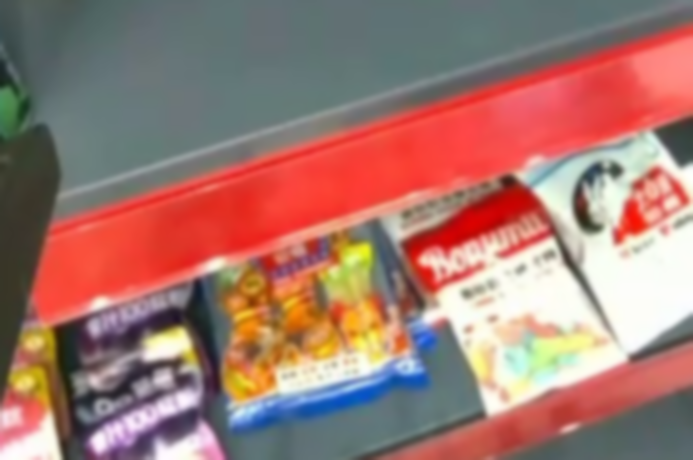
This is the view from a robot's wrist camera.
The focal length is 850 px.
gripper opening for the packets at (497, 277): 10.7 cm
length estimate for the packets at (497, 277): 16.7 cm
